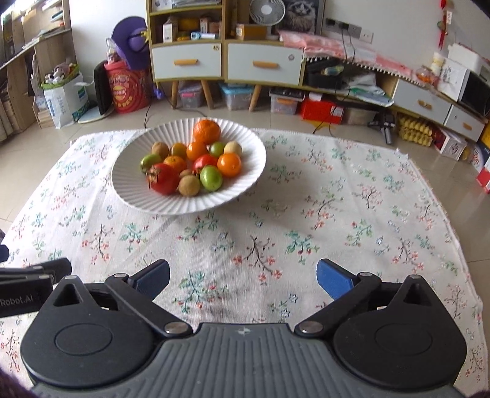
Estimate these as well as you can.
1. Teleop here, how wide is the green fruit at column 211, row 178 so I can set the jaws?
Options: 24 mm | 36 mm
24 mm
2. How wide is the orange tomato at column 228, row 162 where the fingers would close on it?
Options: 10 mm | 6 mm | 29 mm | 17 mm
29 mm
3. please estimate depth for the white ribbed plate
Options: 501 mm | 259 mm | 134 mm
259 mm
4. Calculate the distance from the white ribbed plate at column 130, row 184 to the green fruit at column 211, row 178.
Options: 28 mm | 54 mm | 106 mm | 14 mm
106 mm
